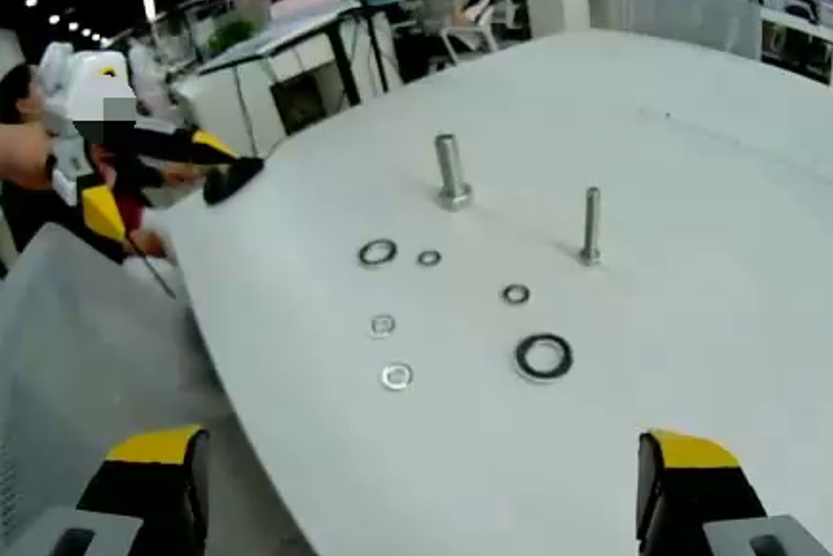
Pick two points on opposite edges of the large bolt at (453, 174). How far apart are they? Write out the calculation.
Actual size ~ 6.8 cm
Edges: (451, 134), (456, 210)
Size in the image = sqrt((456 - 451)**2 + (210 - 134)**2) = 76 px
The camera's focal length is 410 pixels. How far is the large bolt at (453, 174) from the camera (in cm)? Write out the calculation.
Distance = focal length * actual size / size in the image = 410 * 6.8 / 76 = 36.7 cm
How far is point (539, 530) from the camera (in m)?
0.15
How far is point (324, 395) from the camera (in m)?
0.23
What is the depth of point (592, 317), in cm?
23.4
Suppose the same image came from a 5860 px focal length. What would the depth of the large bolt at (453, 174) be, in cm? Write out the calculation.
Distance = focal length * actual size / size in the image = 5860 * 6.8 / 76 = 524.3 cm
